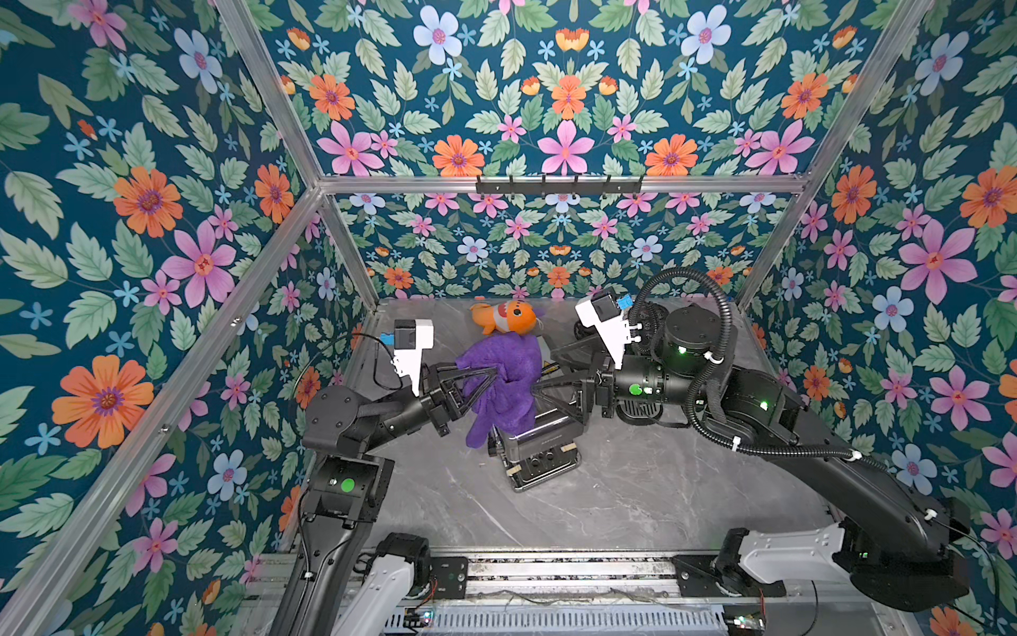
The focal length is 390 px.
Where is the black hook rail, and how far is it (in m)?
(608, 187), 0.933 m
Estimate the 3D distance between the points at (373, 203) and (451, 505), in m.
0.769
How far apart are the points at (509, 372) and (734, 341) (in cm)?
27.5
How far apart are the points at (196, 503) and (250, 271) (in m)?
0.414
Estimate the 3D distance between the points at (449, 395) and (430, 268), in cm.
75.4
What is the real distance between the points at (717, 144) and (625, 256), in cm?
36.0
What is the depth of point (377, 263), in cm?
115.1
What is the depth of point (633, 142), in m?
0.888
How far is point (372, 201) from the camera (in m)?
1.000
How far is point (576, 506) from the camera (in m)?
0.841
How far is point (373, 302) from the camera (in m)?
1.249
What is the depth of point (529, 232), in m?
1.081
